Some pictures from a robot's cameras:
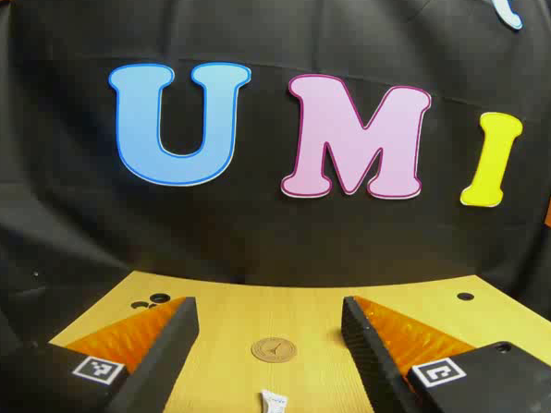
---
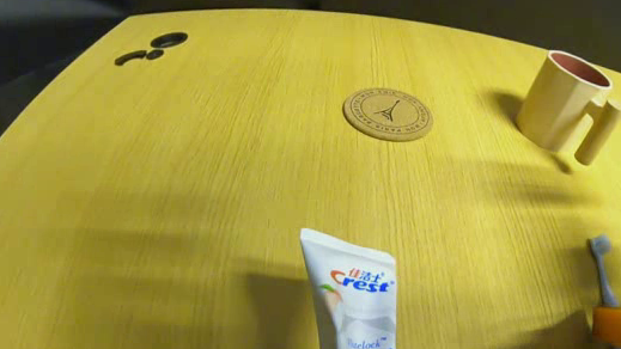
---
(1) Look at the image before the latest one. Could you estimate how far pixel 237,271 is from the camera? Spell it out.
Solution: seven hundred forty-five millimetres
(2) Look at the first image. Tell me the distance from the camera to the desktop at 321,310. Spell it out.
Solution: six hundred seventy-four millimetres
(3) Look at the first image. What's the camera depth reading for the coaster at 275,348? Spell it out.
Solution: five hundred twenty-four millimetres
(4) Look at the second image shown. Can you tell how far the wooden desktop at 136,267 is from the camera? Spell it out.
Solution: two hundred thirty millimetres
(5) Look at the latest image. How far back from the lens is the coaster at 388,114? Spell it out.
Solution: three hundred seventy-two millimetres
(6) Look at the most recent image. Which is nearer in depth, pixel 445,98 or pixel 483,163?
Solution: pixel 483,163
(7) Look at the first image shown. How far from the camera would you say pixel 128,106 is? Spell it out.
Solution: five hundred ninety-five millimetres
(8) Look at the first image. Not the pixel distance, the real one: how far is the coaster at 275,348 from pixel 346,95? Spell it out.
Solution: six hundred thirty-nine millimetres
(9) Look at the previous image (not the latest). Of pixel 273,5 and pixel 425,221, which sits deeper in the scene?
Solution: pixel 425,221
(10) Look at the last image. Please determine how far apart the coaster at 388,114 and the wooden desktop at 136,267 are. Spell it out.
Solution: two hundred seventy-five millimetres
